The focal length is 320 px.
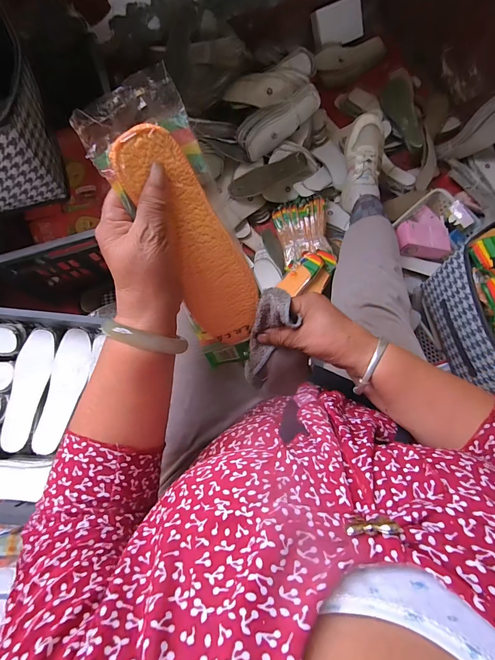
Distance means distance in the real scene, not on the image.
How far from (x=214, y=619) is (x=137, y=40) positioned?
1.126m

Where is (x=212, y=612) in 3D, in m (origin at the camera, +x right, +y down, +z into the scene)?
(-0.017, 0.142, 0.163)

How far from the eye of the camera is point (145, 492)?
29.0 centimetres

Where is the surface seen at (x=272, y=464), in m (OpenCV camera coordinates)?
(0.019, 0.100, 0.241)

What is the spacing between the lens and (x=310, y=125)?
908 mm

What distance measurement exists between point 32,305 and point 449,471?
3.038ft

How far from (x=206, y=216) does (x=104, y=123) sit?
0.098m

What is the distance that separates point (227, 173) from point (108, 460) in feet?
2.646

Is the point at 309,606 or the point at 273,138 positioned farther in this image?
the point at 273,138

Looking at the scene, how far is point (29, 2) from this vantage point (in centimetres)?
68.6

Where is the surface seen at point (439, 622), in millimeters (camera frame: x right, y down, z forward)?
(88, 134, 148)

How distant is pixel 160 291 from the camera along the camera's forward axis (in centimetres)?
26.4

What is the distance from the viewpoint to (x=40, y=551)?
0.235 meters

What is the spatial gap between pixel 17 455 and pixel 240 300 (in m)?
0.562

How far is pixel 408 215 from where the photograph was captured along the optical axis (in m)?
0.845

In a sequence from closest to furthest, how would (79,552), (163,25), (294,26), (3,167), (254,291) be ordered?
(79,552) → (254,291) → (3,167) → (163,25) → (294,26)

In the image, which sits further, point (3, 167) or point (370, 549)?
point (3, 167)

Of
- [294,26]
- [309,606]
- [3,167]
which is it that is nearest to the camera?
[309,606]

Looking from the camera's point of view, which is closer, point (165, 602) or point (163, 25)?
point (165, 602)

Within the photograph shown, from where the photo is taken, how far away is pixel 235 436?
0.324 m

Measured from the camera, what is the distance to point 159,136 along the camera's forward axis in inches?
9.83

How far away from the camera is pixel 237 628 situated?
150mm

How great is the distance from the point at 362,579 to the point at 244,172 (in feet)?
2.896
